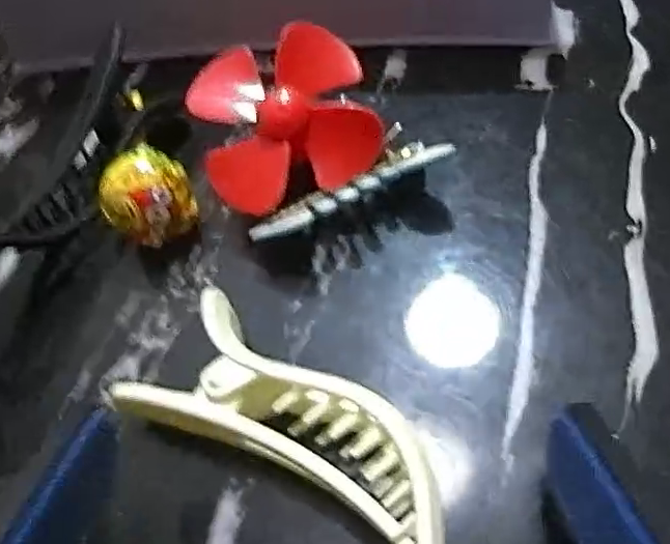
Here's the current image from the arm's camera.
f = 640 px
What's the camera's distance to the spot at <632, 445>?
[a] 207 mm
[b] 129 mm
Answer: [b]
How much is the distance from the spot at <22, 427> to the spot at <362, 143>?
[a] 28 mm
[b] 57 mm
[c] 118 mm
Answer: [c]
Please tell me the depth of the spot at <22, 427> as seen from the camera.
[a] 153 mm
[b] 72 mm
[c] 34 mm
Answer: [a]
